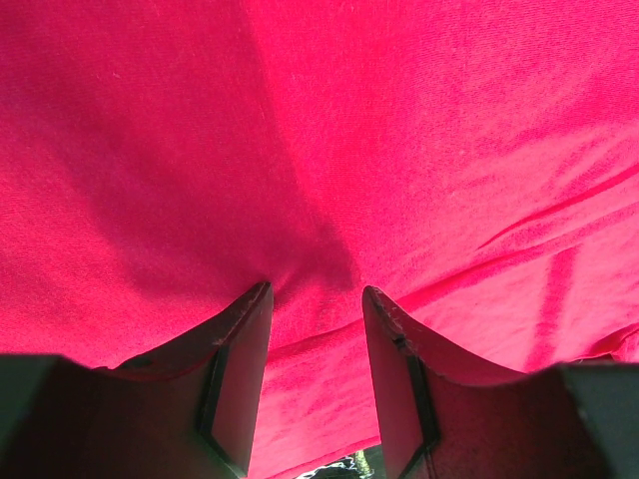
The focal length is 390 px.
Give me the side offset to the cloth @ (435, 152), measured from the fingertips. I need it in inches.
Right: 1.7 in.
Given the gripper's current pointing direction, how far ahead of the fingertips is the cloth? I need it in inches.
About 1.4 in.
